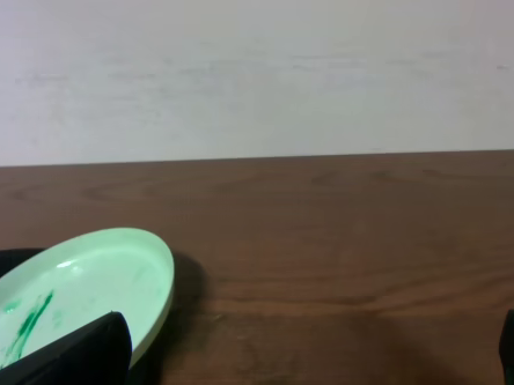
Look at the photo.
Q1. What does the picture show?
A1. A pale, greenish-white plate with a dark green mark sits at the left of a brown wooden surface in front of a whitish wall, with black gripper parts at the edges.

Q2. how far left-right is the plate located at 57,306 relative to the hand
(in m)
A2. Left 0.222 m.

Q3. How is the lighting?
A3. The lighting is fairly dim and soft, with a dark shadow on the wood.

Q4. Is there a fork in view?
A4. No, there is no fork in view.

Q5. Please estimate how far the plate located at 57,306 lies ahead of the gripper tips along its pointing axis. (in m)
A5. 0.188 m.

